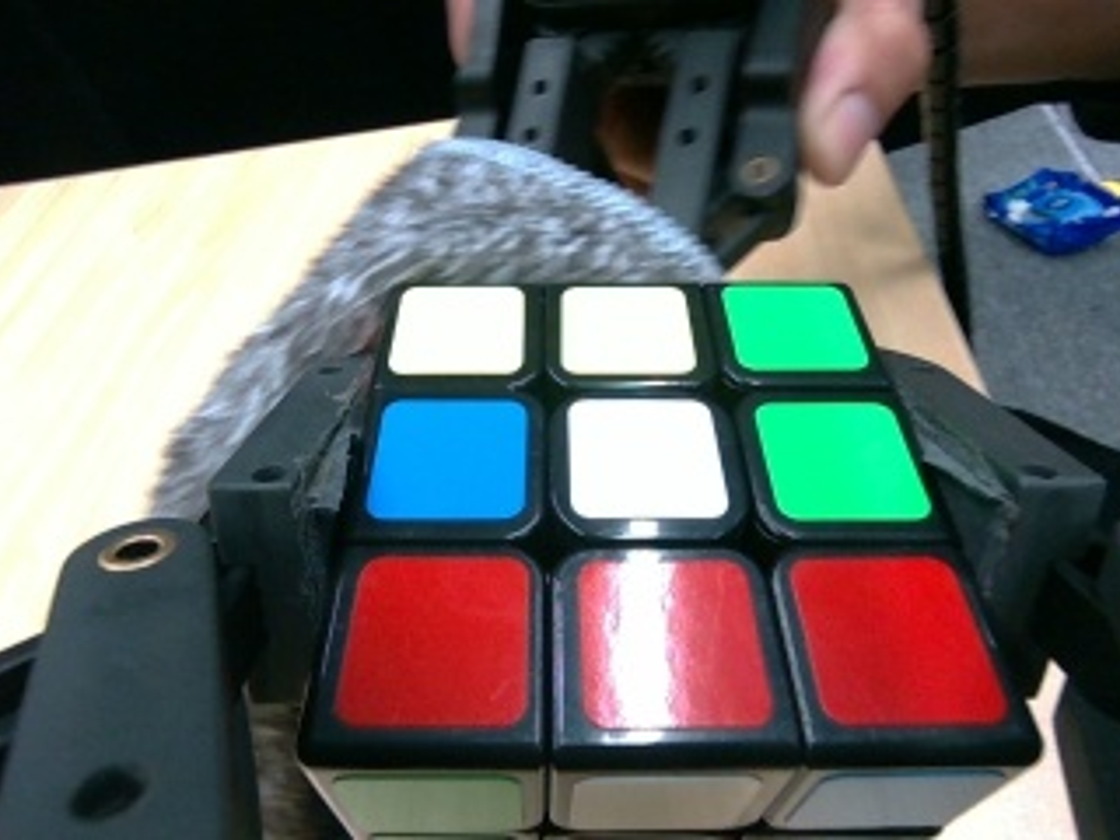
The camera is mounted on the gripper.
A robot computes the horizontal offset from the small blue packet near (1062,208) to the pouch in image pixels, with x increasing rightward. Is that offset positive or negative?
negative

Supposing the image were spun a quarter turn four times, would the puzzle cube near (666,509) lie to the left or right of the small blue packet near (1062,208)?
left

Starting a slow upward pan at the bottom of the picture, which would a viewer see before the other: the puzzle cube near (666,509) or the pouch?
the puzzle cube

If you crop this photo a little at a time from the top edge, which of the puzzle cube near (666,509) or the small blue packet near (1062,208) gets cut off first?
the small blue packet

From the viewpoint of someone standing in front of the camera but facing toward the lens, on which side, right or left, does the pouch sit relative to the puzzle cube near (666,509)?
right

